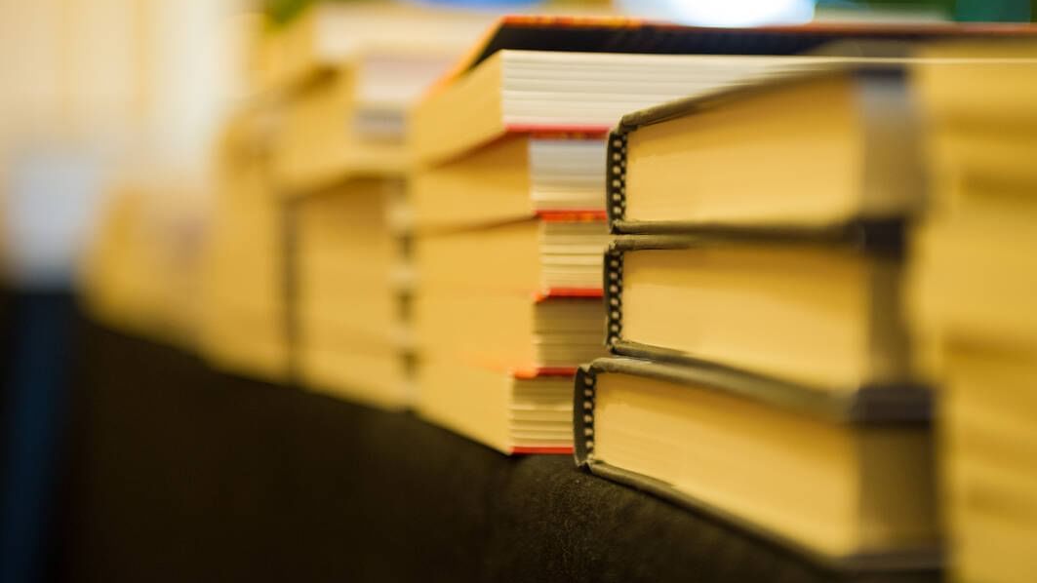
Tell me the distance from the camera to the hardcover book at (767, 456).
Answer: Roughly 68.7 cm from the viewpoint.
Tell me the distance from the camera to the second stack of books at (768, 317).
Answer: Roughly 69.1 cm from the viewpoint.
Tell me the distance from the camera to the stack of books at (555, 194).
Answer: Roughly 88.4 cm from the viewpoint.
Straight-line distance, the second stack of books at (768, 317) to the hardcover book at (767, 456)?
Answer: Somewhere around 4.6 cm.
